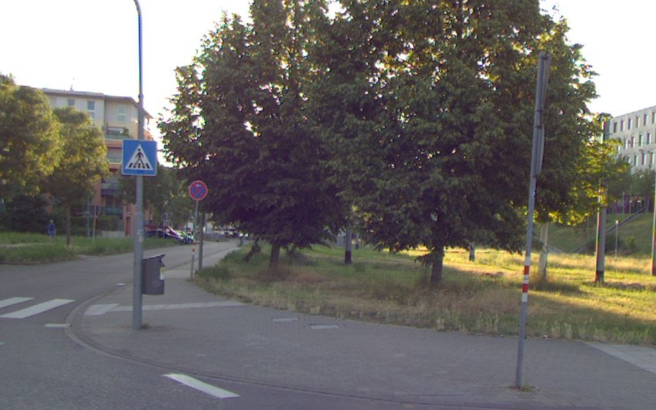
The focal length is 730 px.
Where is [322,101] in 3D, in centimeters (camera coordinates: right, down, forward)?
(-13, -235, 1751)

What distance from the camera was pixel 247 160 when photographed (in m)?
24.0

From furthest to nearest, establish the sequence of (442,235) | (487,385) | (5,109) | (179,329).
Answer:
(5,109) > (442,235) > (179,329) > (487,385)

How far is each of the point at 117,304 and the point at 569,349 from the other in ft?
30.7

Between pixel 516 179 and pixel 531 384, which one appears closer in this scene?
pixel 531 384

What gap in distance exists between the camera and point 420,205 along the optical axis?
16.2 metres

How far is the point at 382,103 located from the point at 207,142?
8227mm

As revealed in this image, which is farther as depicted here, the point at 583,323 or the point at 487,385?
the point at 583,323

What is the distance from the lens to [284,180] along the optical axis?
2335cm

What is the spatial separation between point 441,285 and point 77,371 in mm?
10836

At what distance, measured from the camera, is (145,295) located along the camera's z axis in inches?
677

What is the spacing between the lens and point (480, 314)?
1331 cm

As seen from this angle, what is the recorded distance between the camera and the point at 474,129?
1552 centimetres

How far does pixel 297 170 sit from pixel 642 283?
12.1m

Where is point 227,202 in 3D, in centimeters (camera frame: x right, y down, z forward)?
(-342, -8, 2481)

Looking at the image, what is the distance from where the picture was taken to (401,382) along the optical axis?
794 centimetres

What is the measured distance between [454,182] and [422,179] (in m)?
0.88

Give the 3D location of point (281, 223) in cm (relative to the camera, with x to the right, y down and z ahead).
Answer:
(-157, 60, 2479)

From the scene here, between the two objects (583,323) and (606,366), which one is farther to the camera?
(583,323)

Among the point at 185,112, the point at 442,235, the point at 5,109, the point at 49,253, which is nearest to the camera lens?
the point at 442,235

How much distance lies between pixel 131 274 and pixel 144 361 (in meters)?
15.1

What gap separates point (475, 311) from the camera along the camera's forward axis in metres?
13.0

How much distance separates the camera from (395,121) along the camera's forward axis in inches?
675
